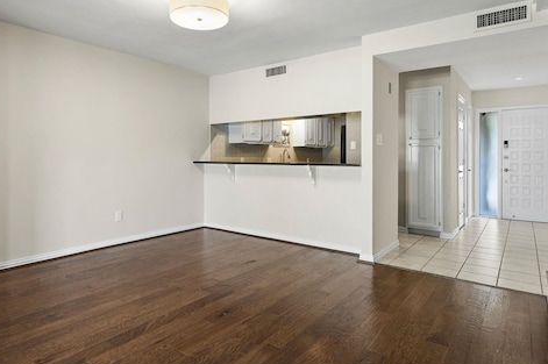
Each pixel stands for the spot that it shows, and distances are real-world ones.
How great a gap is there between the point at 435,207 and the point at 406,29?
272cm

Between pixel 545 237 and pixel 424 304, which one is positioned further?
pixel 545 237

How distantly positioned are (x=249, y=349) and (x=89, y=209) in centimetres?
293

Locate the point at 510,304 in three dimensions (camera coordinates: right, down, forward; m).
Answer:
(1.79, 0.92, 2.87)

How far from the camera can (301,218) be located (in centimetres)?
473

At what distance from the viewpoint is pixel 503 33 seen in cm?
314

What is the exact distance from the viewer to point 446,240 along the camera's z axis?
5.06 meters

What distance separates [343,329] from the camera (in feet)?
7.82

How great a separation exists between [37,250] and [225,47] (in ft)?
10.0

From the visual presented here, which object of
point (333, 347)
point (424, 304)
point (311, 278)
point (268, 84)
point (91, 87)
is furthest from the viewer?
point (268, 84)

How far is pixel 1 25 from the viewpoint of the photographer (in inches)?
129

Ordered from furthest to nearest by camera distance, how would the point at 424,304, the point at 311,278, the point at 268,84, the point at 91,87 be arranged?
1. the point at 268,84
2. the point at 91,87
3. the point at 311,278
4. the point at 424,304

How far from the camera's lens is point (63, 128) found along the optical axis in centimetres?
381

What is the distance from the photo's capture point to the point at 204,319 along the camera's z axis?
2.47 m

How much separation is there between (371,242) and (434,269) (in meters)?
0.64

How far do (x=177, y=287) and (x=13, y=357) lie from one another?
1277mm

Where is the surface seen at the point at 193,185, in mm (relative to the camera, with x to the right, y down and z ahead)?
(-1258, 51, 5477)

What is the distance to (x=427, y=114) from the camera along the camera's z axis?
17.6 feet

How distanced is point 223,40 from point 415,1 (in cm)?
195

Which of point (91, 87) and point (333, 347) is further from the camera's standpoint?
point (91, 87)

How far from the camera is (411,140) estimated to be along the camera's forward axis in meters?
5.52

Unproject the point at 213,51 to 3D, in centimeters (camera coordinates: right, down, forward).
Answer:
(-75, -161, 432)

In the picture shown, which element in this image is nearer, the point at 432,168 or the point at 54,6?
the point at 54,6
